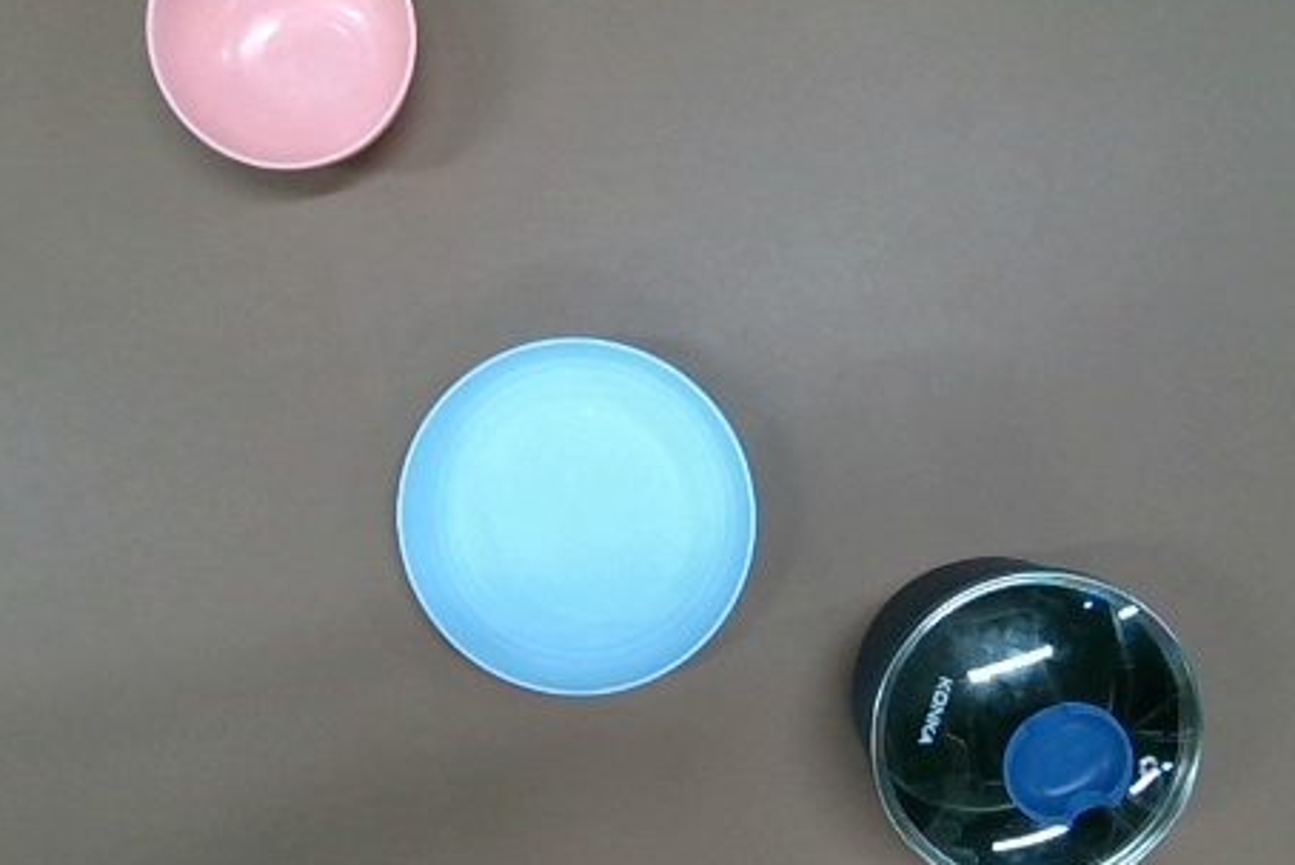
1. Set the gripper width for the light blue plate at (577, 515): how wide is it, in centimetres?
20.0 centimetres.
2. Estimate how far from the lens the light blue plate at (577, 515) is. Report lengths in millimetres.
631 millimetres.
